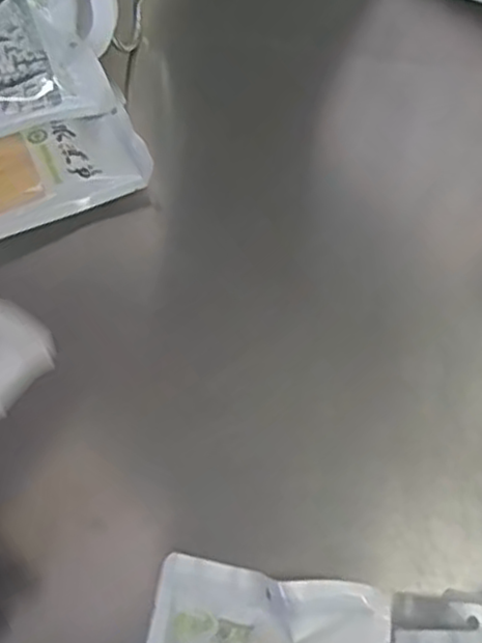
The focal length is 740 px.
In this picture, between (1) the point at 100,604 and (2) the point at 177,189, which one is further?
(2) the point at 177,189

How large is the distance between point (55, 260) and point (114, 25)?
0.232m

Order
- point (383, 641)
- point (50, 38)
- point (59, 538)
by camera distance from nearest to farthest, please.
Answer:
1. point (383, 641)
2. point (59, 538)
3. point (50, 38)

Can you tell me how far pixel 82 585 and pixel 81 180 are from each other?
1.084 feet

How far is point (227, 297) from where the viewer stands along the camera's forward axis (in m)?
0.956

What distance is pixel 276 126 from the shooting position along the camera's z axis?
3.045ft

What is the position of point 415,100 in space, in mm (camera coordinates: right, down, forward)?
(208, -265, 862)

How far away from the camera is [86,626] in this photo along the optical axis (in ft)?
1.824

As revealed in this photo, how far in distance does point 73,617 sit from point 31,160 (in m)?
0.378

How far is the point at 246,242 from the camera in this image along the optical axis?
95.4 centimetres

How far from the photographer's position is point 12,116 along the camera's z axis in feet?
2.160

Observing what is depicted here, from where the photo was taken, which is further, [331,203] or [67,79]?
[331,203]

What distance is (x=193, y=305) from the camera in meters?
0.953

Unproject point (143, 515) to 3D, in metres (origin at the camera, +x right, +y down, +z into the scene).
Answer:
(-0.072, 0.143, 0.557)

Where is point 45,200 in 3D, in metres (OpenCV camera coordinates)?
(-0.170, -0.106, 0.636)

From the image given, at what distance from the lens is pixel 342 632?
0.445 meters

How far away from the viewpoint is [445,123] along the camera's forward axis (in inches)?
33.21

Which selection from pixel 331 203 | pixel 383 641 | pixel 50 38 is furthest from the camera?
pixel 331 203

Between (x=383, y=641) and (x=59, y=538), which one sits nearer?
(x=383, y=641)

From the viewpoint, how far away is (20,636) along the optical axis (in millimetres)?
550

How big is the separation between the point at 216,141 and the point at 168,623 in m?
0.622

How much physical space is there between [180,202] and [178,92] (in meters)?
0.139

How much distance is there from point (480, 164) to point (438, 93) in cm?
10.8
